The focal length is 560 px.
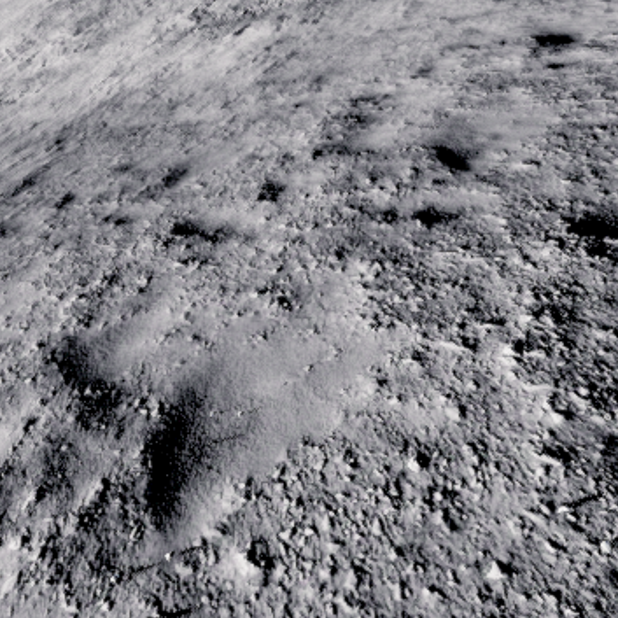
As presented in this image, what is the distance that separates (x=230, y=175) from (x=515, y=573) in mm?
6274

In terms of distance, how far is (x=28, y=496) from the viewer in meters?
3.14

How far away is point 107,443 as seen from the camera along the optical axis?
10.9 feet

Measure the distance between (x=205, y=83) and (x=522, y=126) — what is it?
10241 mm

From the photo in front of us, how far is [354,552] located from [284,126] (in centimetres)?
751

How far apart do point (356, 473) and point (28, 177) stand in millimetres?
10696

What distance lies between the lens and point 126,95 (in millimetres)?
16405

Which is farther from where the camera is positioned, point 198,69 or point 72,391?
point 198,69

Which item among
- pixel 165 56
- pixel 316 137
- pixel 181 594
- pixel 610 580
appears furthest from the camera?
pixel 165 56

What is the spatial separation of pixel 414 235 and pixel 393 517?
262 centimetres

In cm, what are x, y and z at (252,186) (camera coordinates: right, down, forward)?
(-65, -142, 671)

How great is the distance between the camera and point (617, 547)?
1.92m

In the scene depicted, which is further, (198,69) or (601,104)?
(198,69)

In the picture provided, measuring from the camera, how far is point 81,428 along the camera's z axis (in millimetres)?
3553

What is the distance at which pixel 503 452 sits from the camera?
7.93ft

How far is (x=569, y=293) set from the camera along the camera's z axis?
323 centimetres

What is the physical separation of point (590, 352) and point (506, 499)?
3.29ft

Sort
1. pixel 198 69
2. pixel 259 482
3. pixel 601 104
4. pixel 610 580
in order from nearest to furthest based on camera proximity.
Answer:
1. pixel 610 580
2. pixel 259 482
3. pixel 601 104
4. pixel 198 69

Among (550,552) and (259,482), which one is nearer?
(550,552)

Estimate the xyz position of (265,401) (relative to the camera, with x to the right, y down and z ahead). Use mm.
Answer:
(-251, 545, 3223)

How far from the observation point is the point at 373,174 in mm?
5854

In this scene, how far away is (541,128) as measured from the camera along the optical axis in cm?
557

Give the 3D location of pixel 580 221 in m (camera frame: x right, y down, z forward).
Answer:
(1.88, -0.60, 3.87)
